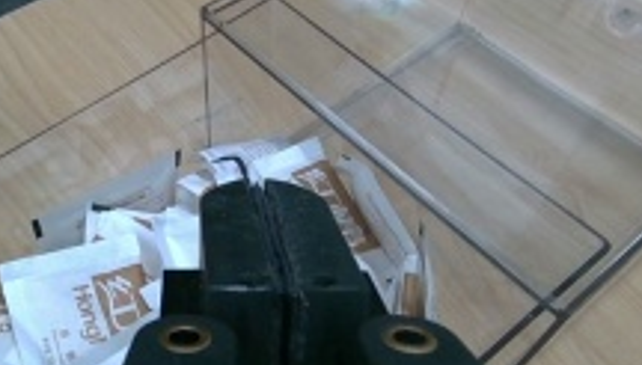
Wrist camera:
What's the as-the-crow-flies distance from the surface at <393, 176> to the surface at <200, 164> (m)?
0.105 metres.
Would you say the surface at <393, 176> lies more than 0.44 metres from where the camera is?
No.
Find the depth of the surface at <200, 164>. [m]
0.273 metres.
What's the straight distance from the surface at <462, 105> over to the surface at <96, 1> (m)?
0.230 metres.
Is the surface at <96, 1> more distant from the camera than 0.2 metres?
Yes.
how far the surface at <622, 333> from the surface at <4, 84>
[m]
0.334 metres.
